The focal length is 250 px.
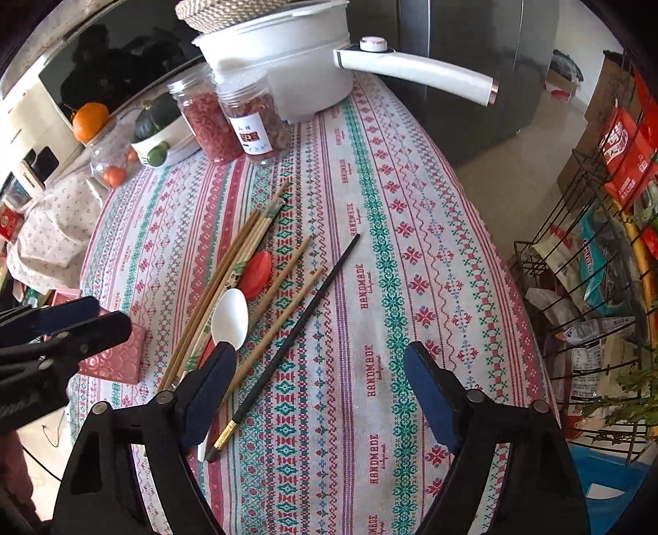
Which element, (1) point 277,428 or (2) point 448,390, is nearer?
(2) point 448,390

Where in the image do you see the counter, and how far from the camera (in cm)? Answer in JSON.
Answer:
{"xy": [411, 255], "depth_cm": 21.6}

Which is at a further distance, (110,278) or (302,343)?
(110,278)

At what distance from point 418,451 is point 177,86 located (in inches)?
16.72

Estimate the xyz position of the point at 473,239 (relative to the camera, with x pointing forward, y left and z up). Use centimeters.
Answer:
(20.9, -14.6, 3.7)

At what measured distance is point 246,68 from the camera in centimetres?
22.2

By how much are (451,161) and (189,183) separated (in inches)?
24.75

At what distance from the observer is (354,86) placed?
35.6cm

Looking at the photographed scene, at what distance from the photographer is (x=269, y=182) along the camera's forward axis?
283 mm

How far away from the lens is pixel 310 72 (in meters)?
0.248

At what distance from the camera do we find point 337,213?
9.81 inches

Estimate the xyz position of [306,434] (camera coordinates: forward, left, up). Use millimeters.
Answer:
(167, 12, -120)

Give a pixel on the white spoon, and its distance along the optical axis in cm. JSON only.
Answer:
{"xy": [229, 316], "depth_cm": 19.8}

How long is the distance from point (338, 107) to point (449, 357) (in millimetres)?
373

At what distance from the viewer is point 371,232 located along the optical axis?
232 mm

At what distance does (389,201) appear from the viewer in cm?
24.3

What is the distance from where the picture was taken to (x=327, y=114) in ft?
1.069

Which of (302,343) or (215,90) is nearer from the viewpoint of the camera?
(302,343)

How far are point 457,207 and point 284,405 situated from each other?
24.7 cm
